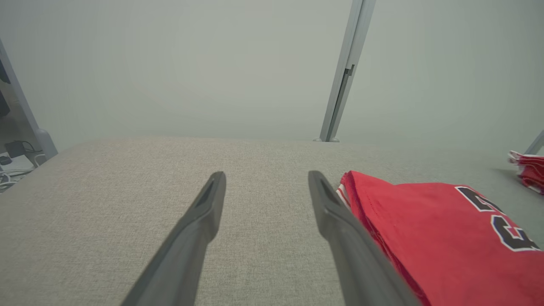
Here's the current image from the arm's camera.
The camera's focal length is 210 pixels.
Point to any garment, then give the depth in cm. (442, 238), 21.1 cm
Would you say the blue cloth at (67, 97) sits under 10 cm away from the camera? No blue cloth visible.
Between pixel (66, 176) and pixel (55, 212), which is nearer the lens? pixel (55, 212)
